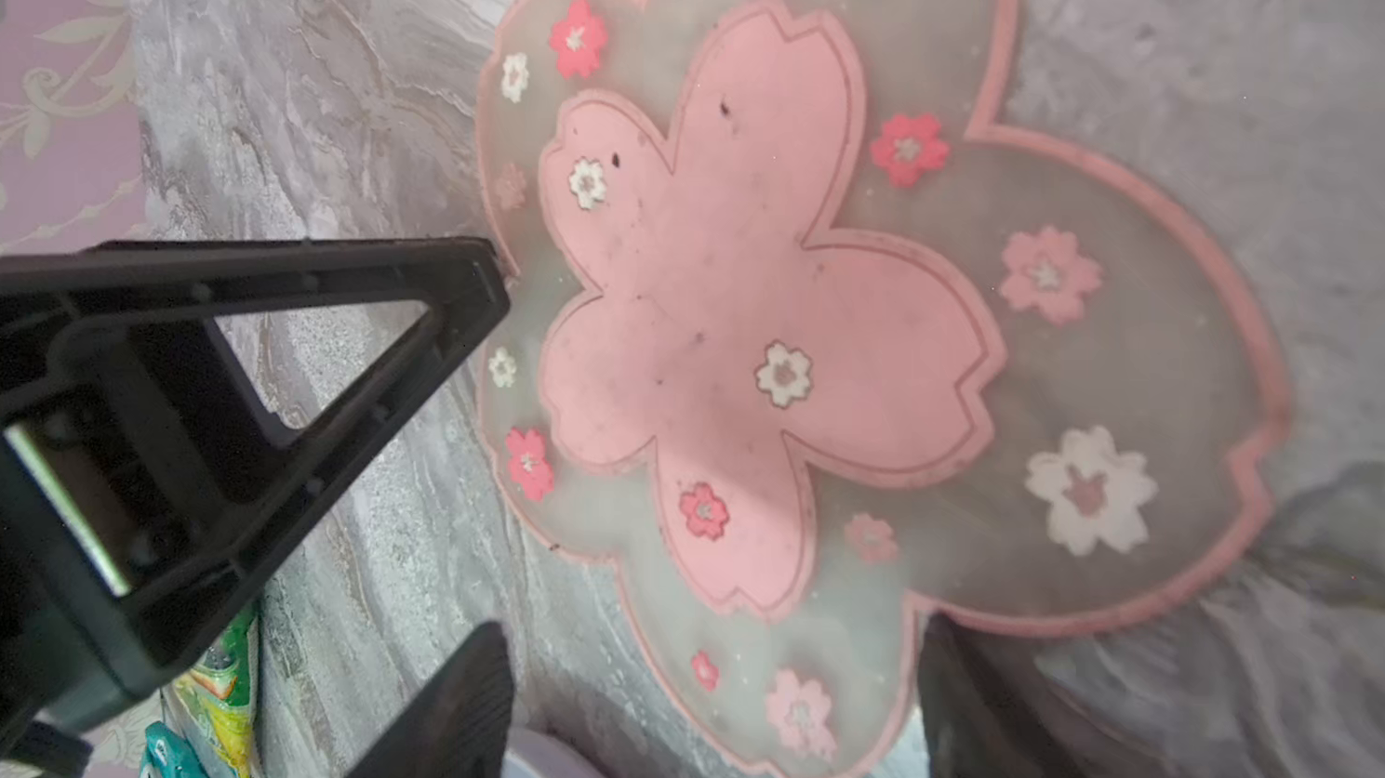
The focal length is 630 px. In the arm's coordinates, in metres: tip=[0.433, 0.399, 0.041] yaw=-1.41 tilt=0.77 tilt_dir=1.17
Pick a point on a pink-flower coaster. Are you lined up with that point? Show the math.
Pink-flower coaster: at (885, 372)
Where the gripper would land, going straight down: (783, 589)
Gap right in the image ≈ 0.019 m
Gap up in the image ≈ 0.041 m
Image right, in the arm's axes = (cos(yaw), sin(yaw)) = (cos(-1.41), sin(-1.41)) = (0.160, -0.987)
Image up, in the arm's axes = (-sin(yaw), cos(yaw)) = (0.987, 0.160)
Move = gap right × image right + gap up × image up = 0.019 × (0.160, -0.987) + 0.041 × (0.987, 0.160) = (0.044, -0.012) m
Goal = tip + move = (0.433, 0.399) + (0.044, -0.012) = (0.477, 0.387) m
Distance to move = √(0.044² + (-0.012)²) = 0.046 m
Lined up (within 0.02 m)? 0.046 ≥ 0.02, so no
